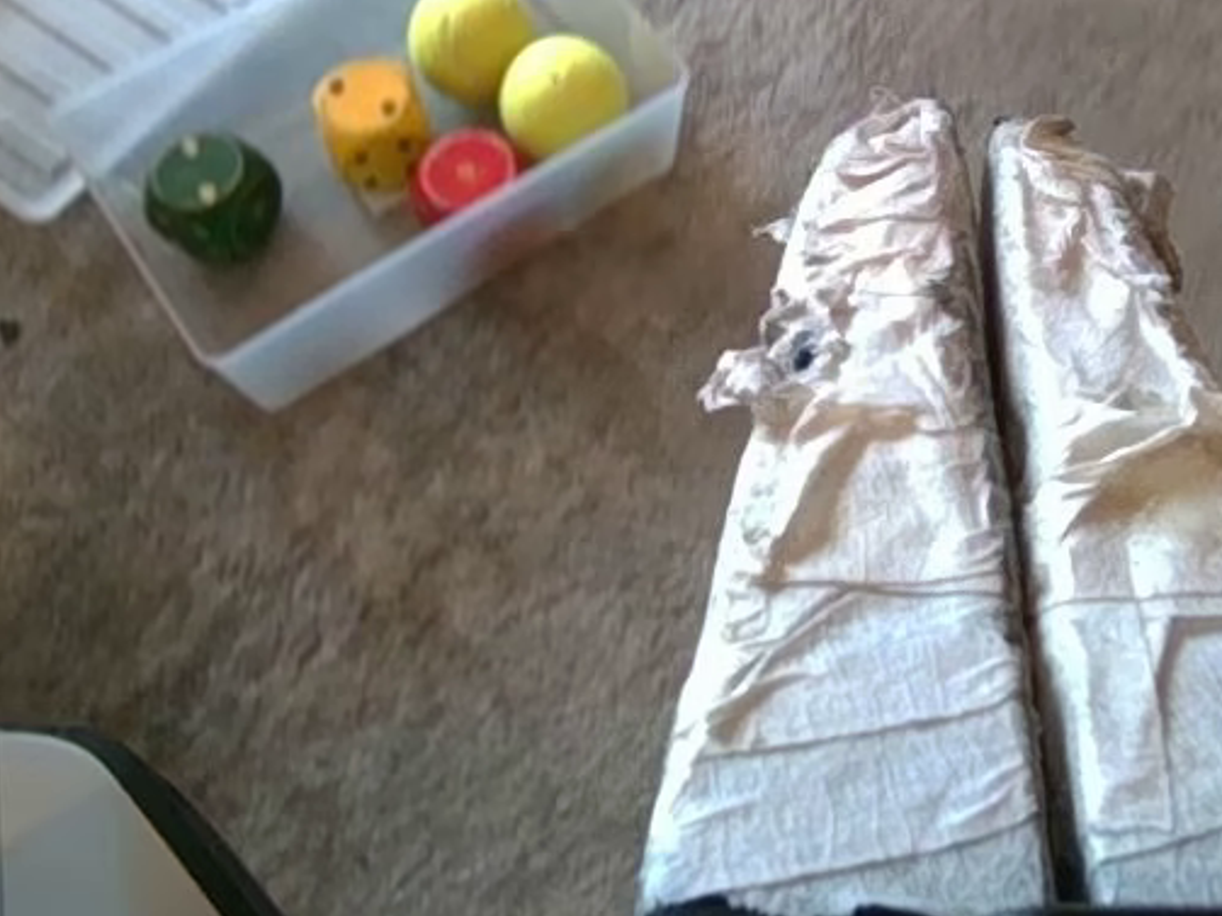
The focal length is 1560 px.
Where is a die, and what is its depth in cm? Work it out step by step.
Location: (370, 108)
Endpoints: (352, 61), (398, 197)
Span in pixels = √((398 - 352)² + (197 - 61)²) = 144 px
Actual span ≈ 7.3 cm
Distance = focal length × actual span / span in pixels = 1560 × 7.3 / 144 = 79.1 cm
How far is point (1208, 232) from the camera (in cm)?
82.1
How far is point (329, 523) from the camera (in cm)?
74.3
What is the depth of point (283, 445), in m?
0.762
